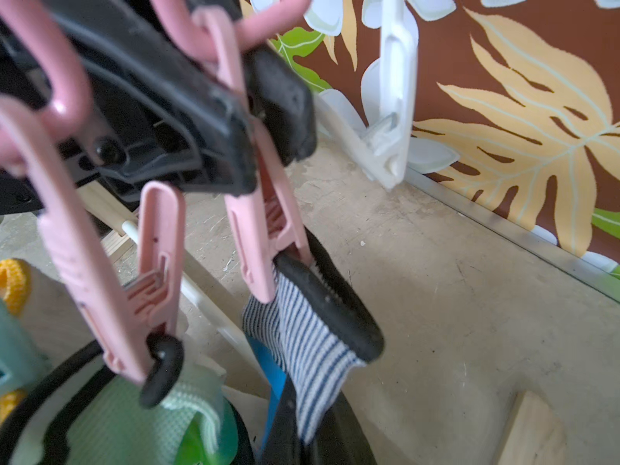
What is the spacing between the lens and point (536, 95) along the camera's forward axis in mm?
216

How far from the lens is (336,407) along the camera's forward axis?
70 millimetres

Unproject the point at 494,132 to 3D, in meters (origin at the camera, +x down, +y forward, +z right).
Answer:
(-0.090, 0.256, 0.177)

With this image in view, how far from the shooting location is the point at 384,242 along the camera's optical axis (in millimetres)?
284

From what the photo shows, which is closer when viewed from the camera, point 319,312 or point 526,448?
point 319,312

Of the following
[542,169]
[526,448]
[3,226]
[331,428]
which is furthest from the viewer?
[3,226]

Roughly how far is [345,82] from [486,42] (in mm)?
170

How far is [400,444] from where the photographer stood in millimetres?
199

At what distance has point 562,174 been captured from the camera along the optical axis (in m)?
0.238

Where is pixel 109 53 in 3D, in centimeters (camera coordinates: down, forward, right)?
(-3.3, 5.0, -4.0)

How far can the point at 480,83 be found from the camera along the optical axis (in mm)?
238

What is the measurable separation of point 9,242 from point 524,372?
0.620 m

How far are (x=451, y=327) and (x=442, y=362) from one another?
3.0 centimetres

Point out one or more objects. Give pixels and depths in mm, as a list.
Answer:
- pink clip (254, 225): 68 mm

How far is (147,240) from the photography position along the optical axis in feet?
0.246

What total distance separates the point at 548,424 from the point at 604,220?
0.169 metres

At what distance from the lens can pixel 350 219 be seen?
0.997 feet

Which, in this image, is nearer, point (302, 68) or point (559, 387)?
point (559, 387)
